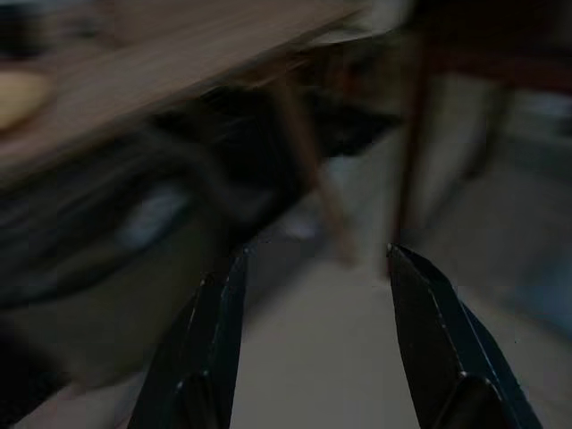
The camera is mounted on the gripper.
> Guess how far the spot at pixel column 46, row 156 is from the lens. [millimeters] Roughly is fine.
344 mm
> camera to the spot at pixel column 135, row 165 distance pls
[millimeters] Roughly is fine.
775 mm
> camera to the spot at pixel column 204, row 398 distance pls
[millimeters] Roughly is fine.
67 mm
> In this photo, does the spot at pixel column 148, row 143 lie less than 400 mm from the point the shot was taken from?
no
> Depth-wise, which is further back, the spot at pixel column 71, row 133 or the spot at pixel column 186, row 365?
the spot at pixel column 71, row 133
